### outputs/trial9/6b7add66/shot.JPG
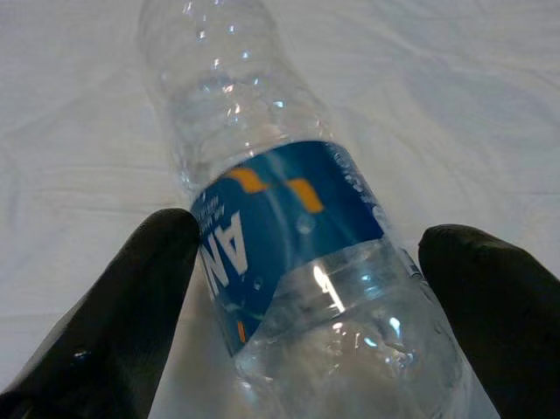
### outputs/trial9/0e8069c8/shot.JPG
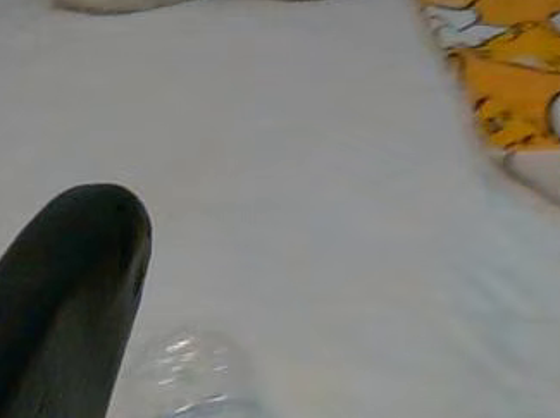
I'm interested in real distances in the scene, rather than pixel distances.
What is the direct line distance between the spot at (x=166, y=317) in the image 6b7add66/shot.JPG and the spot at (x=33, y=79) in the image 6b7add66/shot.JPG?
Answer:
202 mm
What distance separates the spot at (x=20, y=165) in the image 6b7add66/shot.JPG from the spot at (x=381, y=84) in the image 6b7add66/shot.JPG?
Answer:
187 mm
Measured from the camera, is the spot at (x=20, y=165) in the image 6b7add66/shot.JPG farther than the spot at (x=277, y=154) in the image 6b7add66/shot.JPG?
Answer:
yes
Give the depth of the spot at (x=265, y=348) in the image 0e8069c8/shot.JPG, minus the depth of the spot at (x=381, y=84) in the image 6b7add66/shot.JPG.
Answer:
175 mm
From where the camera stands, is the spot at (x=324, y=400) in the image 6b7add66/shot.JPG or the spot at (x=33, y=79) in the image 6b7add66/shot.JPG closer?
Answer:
the spot at (x=324, y=400) in the image 6b7add66/shot.JPG
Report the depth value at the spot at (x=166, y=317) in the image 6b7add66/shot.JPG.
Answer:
78 mm
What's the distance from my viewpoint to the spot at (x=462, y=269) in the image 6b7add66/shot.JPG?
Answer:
81 mm
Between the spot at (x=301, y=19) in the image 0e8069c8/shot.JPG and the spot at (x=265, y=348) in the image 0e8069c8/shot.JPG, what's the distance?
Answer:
618 mm
